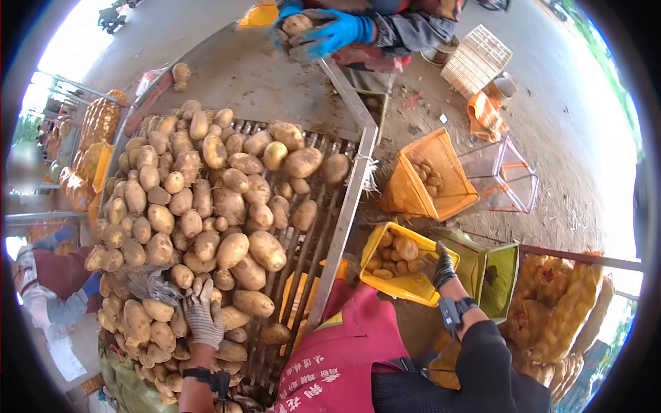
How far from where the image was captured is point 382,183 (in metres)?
1.23

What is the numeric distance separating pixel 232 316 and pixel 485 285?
1.10m

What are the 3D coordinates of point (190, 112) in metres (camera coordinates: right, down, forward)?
(-0.388, -0.283, 0.455)

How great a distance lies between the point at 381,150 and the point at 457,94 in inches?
33.42

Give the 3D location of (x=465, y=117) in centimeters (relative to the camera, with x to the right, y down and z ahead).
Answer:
(100.2, -69.1, 118.4)

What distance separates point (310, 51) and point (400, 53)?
228 millimetres

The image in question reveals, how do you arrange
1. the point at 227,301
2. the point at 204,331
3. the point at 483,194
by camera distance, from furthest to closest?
the point at 483,194, the point at 227,301, the point at 204,331

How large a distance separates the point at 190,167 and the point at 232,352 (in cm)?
45.4

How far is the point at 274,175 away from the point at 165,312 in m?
0.42

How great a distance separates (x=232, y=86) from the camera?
1.704 feet

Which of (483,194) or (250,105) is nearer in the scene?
(250,105)

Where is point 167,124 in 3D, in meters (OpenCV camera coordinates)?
(-0.442, -0.242, 0.422)

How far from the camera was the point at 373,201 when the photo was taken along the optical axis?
118.0 centimetres

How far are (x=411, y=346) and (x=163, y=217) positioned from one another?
1.66 meters

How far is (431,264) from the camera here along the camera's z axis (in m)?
0.55

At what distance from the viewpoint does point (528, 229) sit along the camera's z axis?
1060 millimetres

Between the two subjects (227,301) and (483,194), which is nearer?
(227,301)

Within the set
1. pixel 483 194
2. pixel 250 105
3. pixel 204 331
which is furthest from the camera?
pixel 483 194

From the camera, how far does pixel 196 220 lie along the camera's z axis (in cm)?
38.7

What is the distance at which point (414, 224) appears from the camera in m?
1.22

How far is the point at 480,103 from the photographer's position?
105.1 cm

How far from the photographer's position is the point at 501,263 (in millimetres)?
712
